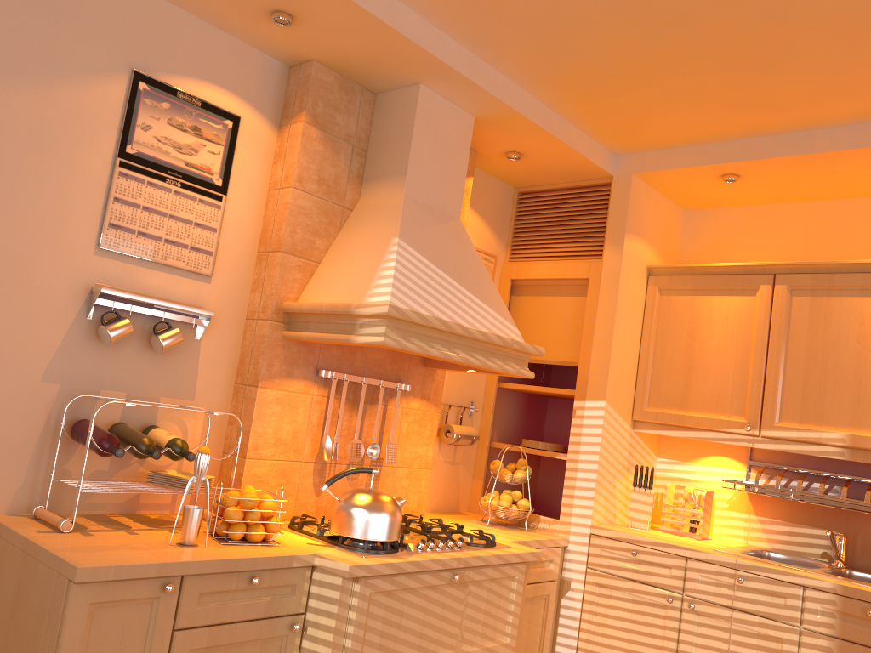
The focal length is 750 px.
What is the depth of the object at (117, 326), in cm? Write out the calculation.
Edge pixels: (99, 335), (130, 320)
Actual size ≈ 11.1 cm
Size in the image = √((130 - 99)² + (335 - 320)²) = 34 px
Depth = focal length · actual size / size in the image = 750 · 11.1 / 34 = 244.9 cm
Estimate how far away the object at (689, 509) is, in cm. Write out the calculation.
Edge pixels: (661, 511), (712, 520)
Actual size ≈ 24.4 cm
Size in the image = √((712 - 661)² + (520 - 511)²) = 52 px
Depth = focal length · actual size / size in the image = 750 · 24.4 / 52 = 351.9 cm
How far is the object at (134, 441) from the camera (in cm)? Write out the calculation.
Edge pixels: (117, 422), (156, 459)
Actual size ≈ 16.7 cm
Size in the image = √((156 - 117)² + (459 - 422)²) = 54 px
Depth = focal length · actual size / size in the image = 750 · 16.7 / 54 = 231.9 cm
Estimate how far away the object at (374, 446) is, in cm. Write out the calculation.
Edge pixels: (382, 380), (372, 461)
Actual size ≈ 33.3 cm
Size in the image = √((382 - 372)² + (461 - 380)²) = 82 px
Depth = focal length · actual size / size in the image = 750 · 33.3 / 82 = 304.6 cm
